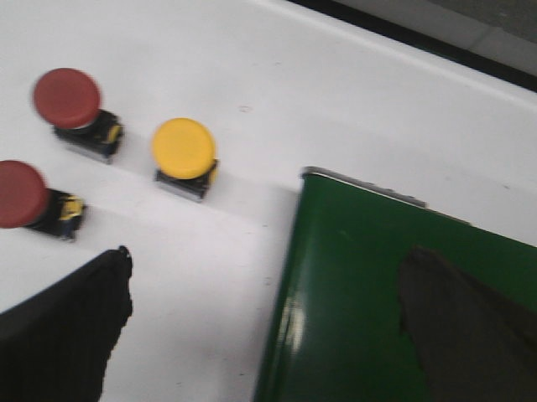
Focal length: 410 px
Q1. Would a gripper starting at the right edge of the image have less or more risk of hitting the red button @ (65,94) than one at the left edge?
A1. less

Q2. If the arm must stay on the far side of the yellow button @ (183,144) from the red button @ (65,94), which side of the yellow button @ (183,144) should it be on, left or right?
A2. right

